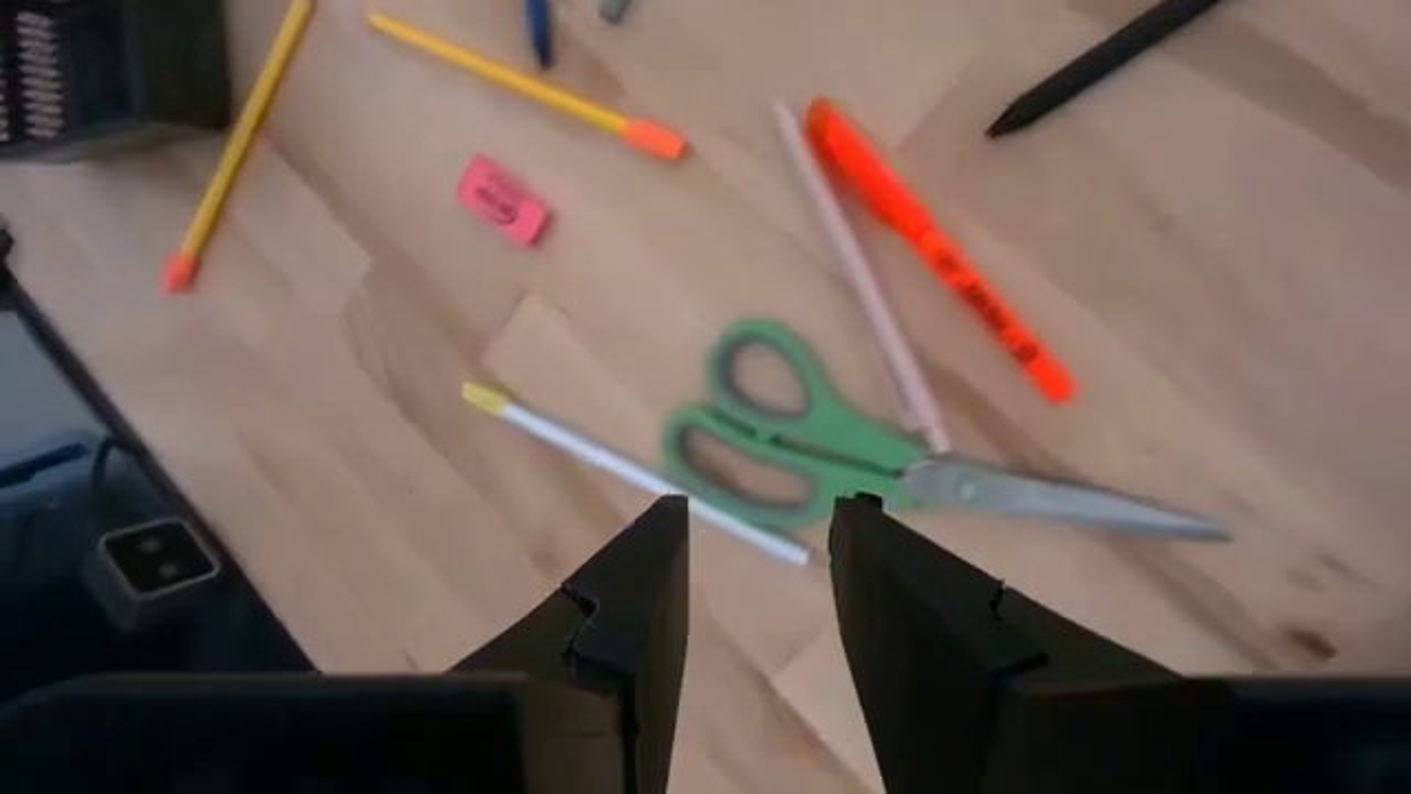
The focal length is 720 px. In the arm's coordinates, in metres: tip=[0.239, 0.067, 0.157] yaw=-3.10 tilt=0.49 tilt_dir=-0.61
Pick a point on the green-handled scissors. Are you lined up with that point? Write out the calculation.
Green-handled scissors: at (849, 451)
Going straight down, the gripper lands at: (907, 425)
Offset right in the image ≈ -0.019 m
Offset up in the image ≈ -0.010 m
Image right, in the arm's axes = (cos(yaw), sin(yaw)) = (cos(-3.10), sin(-3.10)) = (-0.999, -0.042)
Image up, in the arm's axes = (-sin(yaw), cos(yaw)) = (0.042, -0.999)
Move = offset right · image right + offset up · image up = -0.019 · (-0.999, -0.042) + (-0.010) · (0.042, -0.999) = (0.019, 0.011) m
Target = tip + move = (0.239, 0.067) + (0.019, 0.011) = (0.258, 0.078) m
Length of the move = √(0.019² + 0.011²) = 0.022 m
Lined up (within 0.02 m)? 0.022 ≥ 0.02, so no
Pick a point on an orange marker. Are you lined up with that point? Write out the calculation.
Orange marker: at (938, 252)
Going straight down, the gripper lands at: (907, 425)
Offset right in the image ≈ 0.011 m
Offset up in the image ≈ 0.062 m
Image right, in the arm's axes = (cos(yaw), sin(yaw)) = (cos(-3.10), sin(-3.10)) = (-0.999, -0.042)
Image up, in the arm's axes = (-sin(yaw), cos(yaw)) = (0.042, -0.999)
Move = offset right · image right + offset up · image up = 0.011 · (-0.999, -0.042) + 0.062 · (0.042, -0.999) = (-0.008, -0.062) m
Target = tip + move = (0.239, 0.067) + (-0.008, -0.062) = (0.231, 0.005) m
Length of the move = √((-0.008)² + (-0.062)²) = 0.063 m
Lined up (within 0.02 m)? 0.063 ≥ 0.02, so no
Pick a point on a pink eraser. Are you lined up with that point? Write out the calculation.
Pink eraser: at (505, 199)
Going straight down, the gripper lands at: (907, 425)
Offset right in the image ≈ -0.169 m
Offset up in the image ≈ 0.093 m
Image right, in the arm's axes = (cos(yaw), sin(yaw)) = (cos(-3.10), sin(-3.10)) = (-0.999, -0.042)
Image up, in the arm's axes = (-sin(yaw), cos(yaw)) = (0.042, -0.999)
Move = offset right · image right + offset up · image up = -0.169 · (-0.999, -0.042) + 0.093 · (0.042, -0.999) = (0.173, -0.086) m
Target = tip + move = (0.239, 0.067) + (0.173, -0.086) = (0.412, -0.019) m
Length of the move = √(0.173² + (-0.086)²) = 0.193 m
Lined up (within 0.02 m)? 0.193 ≥ 0.02, so no
